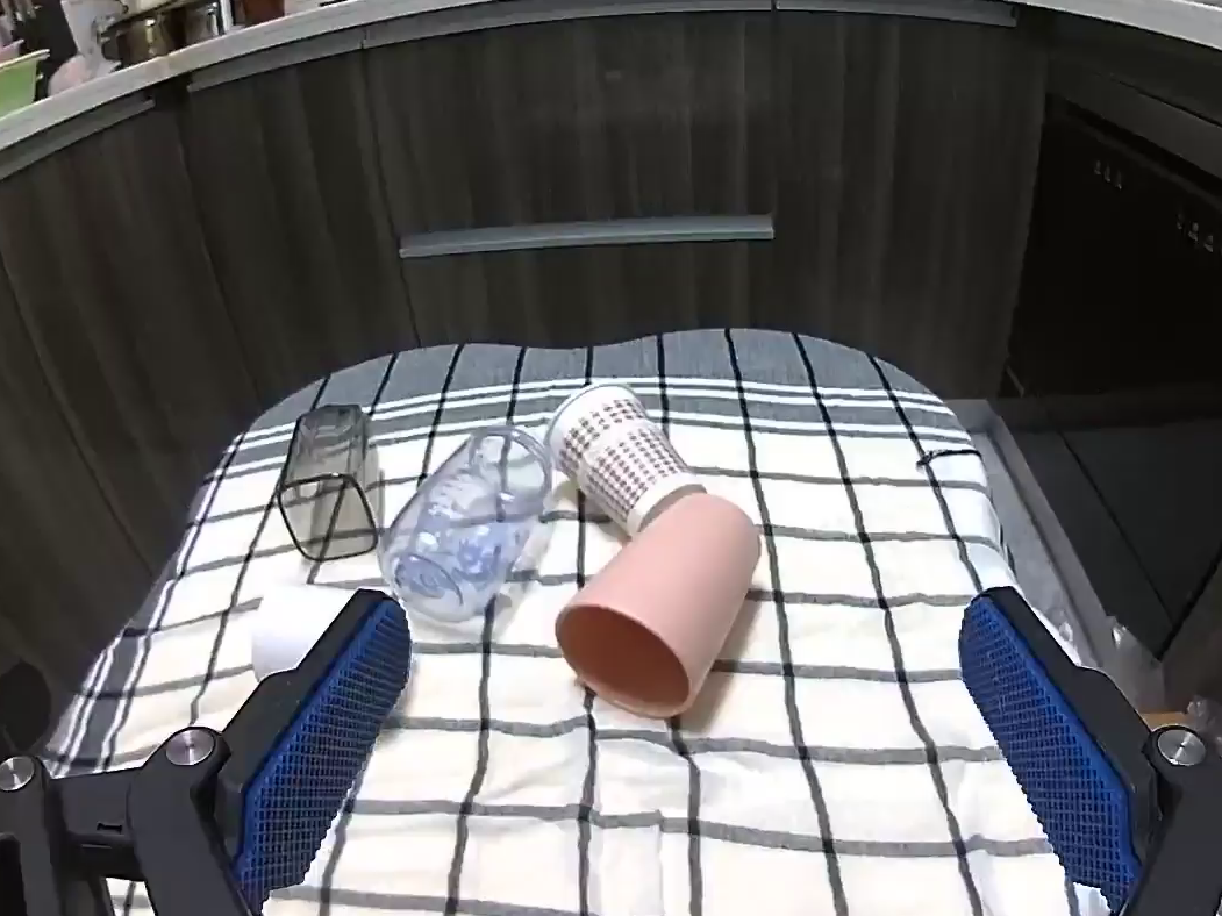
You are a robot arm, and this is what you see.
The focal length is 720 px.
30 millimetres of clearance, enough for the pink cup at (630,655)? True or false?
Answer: False.
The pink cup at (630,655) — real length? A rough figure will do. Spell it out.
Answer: One hundred eighteen millimetres.
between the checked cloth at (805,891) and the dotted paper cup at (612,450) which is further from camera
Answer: The dotted paper cup.
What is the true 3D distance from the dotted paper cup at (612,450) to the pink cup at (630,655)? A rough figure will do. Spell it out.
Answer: One hundred twenty-eight millimetres.
